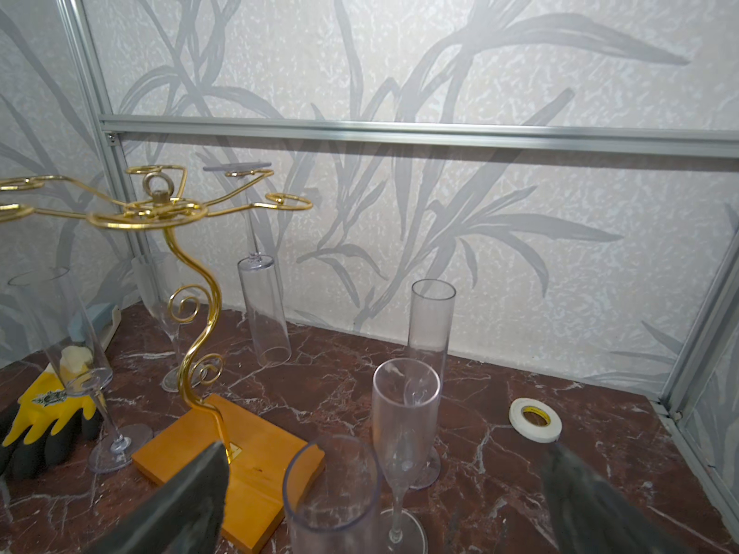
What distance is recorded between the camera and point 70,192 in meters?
0.705

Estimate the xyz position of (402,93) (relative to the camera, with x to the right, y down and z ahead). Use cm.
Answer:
(5.7, -29.1, 52.9)

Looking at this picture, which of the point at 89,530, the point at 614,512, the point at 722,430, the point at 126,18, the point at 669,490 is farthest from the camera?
the point at 126,18

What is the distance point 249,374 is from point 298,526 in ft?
1.598

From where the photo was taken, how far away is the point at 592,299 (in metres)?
0.539

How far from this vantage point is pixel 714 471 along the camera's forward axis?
1.466 feet

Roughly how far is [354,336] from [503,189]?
40.0 cm

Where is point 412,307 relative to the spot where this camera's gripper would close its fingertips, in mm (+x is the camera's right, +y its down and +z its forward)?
(41, -21, 230)

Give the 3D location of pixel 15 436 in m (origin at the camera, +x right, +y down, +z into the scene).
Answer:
(-0.462, 0.195, 0.424)

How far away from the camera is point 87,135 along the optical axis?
0.719m

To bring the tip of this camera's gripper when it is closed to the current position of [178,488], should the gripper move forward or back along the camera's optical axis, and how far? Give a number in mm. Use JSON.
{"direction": "back", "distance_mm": 18}

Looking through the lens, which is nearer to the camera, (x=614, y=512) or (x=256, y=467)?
(x=614, y=512)

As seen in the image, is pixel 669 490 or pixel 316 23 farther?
pixel 316 23

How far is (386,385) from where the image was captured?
266mm

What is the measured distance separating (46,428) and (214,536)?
548 mm

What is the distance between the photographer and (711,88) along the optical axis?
397 millimetres

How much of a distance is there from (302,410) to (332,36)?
582 millimetres

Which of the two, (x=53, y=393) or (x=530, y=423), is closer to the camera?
(x=530, y=423)

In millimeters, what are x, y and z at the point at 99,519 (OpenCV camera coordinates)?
(-306, 257, 364)

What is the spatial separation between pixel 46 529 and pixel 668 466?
30.21 inches

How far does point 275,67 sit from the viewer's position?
582 mm

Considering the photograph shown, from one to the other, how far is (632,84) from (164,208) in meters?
0.603

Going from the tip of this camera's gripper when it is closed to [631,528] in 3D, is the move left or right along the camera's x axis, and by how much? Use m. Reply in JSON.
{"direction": "right", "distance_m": 0.048}

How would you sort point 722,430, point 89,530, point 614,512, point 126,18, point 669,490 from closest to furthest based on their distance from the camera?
point 614,512 → point 89,530 → point 669,490 → point 722,430 → point 126,18

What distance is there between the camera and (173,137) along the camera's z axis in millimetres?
704

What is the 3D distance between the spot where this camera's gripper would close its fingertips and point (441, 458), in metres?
0.387

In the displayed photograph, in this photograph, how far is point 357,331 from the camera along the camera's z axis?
729 mm
